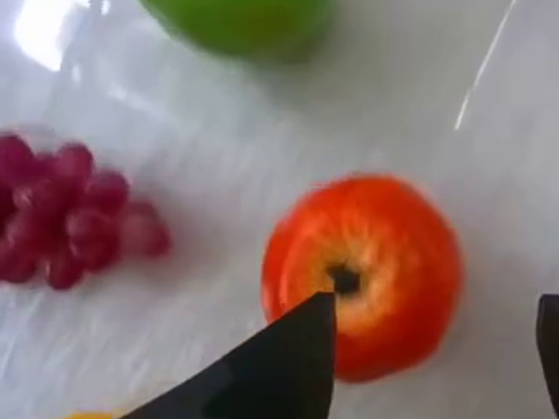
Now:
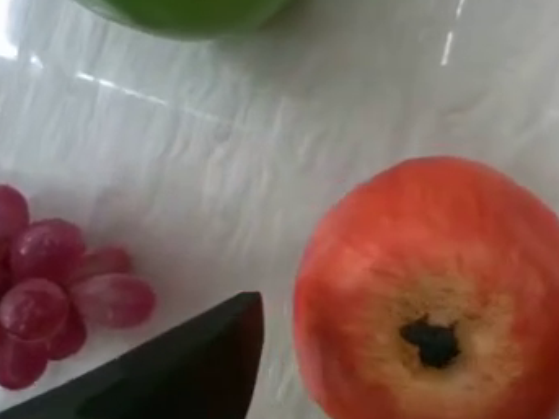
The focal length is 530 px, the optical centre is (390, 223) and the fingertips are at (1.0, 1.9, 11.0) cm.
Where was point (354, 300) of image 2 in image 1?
[304, 245]
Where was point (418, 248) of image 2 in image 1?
[349, 223]
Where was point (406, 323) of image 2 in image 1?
[331, 265]
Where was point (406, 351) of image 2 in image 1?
[327, 281]
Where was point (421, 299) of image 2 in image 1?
[344, 252]
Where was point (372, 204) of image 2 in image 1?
[328, 193]
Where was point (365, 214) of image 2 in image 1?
[323, 198]
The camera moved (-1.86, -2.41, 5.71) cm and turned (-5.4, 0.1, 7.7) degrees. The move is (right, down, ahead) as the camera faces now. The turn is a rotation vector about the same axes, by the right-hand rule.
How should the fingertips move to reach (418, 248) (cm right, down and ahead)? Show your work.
Match in image 1: (349, 223)
Lens distortion: small
Corrected for the turn = (349, 223) rotated by (5.4, -0.1, -7.7) degrees = (345, 179)
Shift in x = 345 - 418 = -73 px
Pixels from centre = 345 - 390 = -45 px
Depth = (focal length · move right - pixels from centre · move ahead) / shift = (530 · (-1.86) - (-45) · 5.71) / (-73) = (-985.8 - (-256.95)) / (-73) = -728.85 / (-73) = 10.0 cm
Right of the camera = (x - centre x) · depth / focal length = (418 - 390) · 10.0 / 530 = 0.5 cm
Down from the camera = (y - centre y) · depth / focal length = (248 - 223) · 10.0 / 530 = 0.5 cm
From the fingertips = (right, down, depth) - fingertips = (0.5, 0.5, 10.0) - (1.0, 1.9, 11.0) = (-0.5, -1.4, -1.0) cm
Between the fingers? maybe
